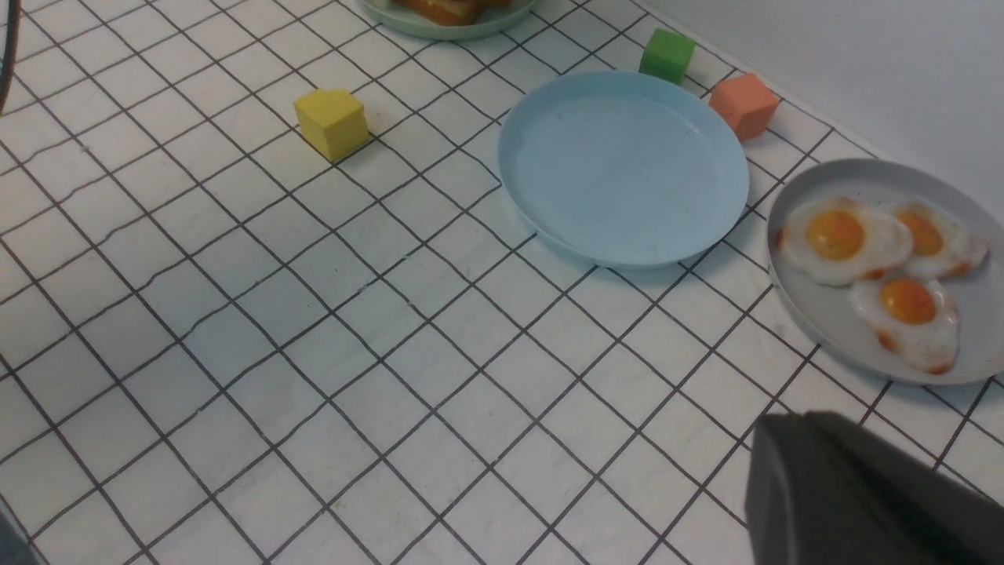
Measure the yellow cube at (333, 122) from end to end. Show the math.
True span ≈ 4.8 cm
Endpoints: (317, 90), (349, 152)
Span in pixels = √((349 − 317)² + (152 − 90)²) = 70 px
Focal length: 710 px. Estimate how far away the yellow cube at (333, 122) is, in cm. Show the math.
Distance = focal length × true span / span in pixels = 710 × 4.8 / 70 = 48.7 cm
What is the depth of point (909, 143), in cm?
55.8
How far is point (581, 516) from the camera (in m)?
0.404
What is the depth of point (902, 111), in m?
0.544
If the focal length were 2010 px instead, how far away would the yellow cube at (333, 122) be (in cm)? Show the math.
Distance = focal length × true span / span in pixels = 2010 × 4.8 / 70 = 137.8 cm
